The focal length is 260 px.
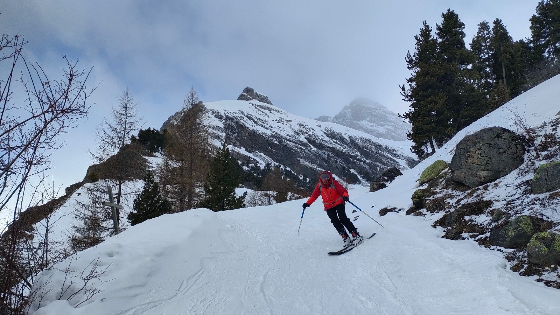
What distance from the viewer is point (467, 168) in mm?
6715

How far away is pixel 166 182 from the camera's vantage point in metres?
17.8

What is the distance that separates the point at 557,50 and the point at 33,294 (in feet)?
130

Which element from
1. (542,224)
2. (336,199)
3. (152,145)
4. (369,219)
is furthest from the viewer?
(152,145)

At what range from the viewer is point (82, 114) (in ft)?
8.55

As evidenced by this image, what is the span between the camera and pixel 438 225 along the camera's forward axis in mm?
5961

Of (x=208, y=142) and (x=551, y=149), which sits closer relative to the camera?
(x=551, y=149)

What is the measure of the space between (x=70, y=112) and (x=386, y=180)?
1676 centimetres

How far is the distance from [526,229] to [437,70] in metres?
18.6

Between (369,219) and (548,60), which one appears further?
(548,60)

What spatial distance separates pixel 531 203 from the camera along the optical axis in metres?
4.38

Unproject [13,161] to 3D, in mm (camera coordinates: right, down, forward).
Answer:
(-2384, 36, 2305)

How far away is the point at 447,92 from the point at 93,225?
24.3 m

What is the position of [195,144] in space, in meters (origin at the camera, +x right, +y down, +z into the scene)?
(-6.17, -0.99, 18.88)

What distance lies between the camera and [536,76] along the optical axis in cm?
2362

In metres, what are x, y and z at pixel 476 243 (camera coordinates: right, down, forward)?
(3.50, 1.53, 4.59)

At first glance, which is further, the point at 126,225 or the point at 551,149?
the point at 126,225

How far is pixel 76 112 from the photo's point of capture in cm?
255

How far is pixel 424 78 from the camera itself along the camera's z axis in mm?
19297

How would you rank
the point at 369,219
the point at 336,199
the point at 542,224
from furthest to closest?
the point at 369,219 → the point at 336,199 → the point at 542,224

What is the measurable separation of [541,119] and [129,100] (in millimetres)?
20362

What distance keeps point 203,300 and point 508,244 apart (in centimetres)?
470

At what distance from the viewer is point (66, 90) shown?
2.42 meters
